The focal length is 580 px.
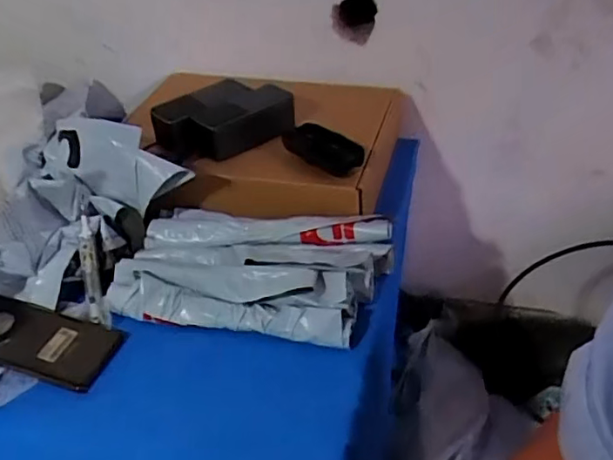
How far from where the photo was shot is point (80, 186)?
67.9cm

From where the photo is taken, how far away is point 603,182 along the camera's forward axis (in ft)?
2.783

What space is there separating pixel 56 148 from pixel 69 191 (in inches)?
2.13

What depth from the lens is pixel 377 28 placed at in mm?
812

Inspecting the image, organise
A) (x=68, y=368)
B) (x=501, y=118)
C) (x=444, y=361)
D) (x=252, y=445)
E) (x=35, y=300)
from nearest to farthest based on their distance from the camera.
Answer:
1. (x=252, y=445)
2. (x=68, y=368)
3. (x=35, y=300)
4. (x=501, y=118)
5. (x=444, y=361)

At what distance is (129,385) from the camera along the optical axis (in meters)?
0.562

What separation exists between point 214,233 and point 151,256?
75mm

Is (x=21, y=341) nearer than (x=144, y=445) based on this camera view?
No

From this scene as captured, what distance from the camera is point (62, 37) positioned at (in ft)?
3.144

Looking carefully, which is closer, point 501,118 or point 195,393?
point 195,393

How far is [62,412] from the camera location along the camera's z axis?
54.1 cm

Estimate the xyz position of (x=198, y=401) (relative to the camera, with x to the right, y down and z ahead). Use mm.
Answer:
(-102, 161, 547)

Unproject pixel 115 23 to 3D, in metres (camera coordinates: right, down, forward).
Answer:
(-0.275, -0.297, 0.839)

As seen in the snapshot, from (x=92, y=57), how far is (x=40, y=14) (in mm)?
108

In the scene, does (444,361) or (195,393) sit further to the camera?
(444,361)

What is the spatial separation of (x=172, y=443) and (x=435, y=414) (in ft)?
1.860

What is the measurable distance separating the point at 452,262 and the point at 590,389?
0.649 m

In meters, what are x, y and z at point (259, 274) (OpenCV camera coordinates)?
(-0.047, 0.045, 0.588)

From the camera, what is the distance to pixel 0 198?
0.656m

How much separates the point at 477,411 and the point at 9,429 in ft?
2.351

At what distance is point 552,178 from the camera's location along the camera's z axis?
852 mm

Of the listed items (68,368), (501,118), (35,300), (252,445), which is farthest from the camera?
(501,118)

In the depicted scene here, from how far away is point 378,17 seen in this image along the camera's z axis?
79.2 cm
